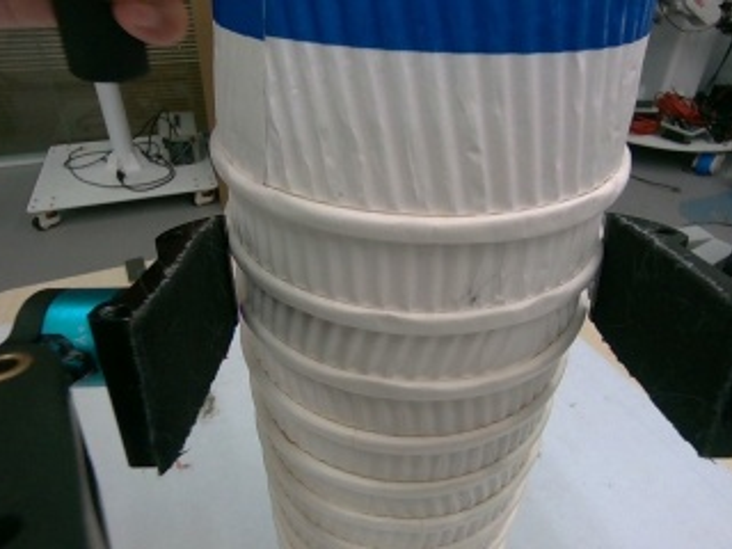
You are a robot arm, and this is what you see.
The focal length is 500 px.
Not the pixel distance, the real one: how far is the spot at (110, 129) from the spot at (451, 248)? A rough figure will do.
94 inches
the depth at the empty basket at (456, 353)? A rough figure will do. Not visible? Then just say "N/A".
N/A
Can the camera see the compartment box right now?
no
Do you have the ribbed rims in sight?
yes
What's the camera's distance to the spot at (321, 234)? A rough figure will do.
3 inches
